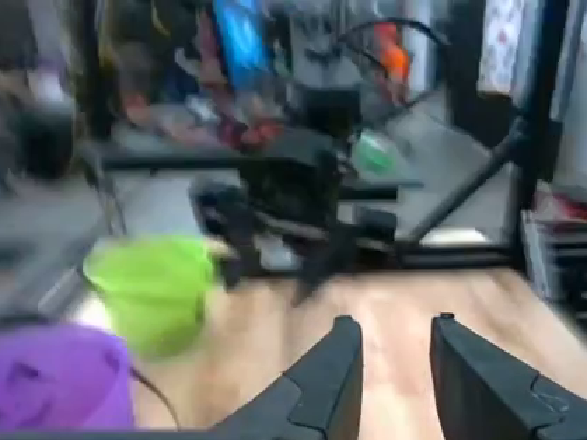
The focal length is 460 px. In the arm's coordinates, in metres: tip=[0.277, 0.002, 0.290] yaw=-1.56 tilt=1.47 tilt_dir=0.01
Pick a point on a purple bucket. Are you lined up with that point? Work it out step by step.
Purple bucket: at (41, 379)
Spot straight below the gripper: below the image
Error right in the image: about -0.293 m
Error up in the image: about 0.233 m
Image right, in the arm's axes = (cos(yaw), sin(yaw)) = (cos(-1.56), sin(-1.56)) = (0.011, -1.000)
Image up, in the arm's axes = (-sin(yaw), cos(yaw)) = (1.000, 0.011)
Move = error right * image right + error up * image up = -0.293 * (0.011, -1.000) + 0.233 * (1.000, 0.011) = (0.230, 0.296) m
New position = tip + move = (0.277, 0.002) + (0.230, 0.296) = (0.507, 0.298) m
Length of the move = sqrt(0.230^2 + 0.296^2) = 0.375 m
Lined up (within 0.02 m)? 0.375 >= 0.02, so no
